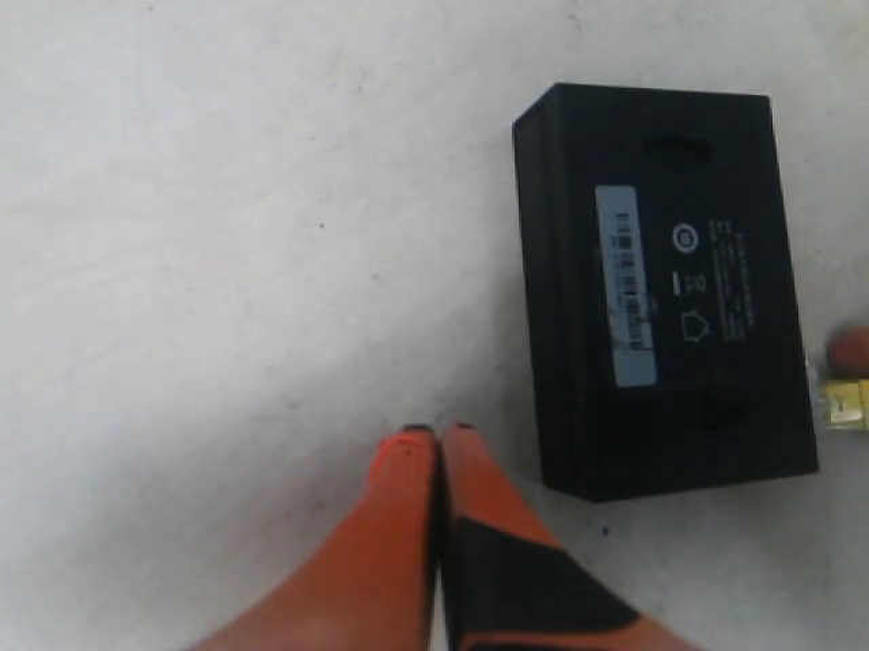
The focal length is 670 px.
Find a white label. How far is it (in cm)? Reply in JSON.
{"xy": [634, 365], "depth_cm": 12.9}
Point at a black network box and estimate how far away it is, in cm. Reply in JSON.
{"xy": [671, 387], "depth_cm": 13.1}
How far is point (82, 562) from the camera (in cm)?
12.1
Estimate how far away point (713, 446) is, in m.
0.132
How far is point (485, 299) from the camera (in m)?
0.149
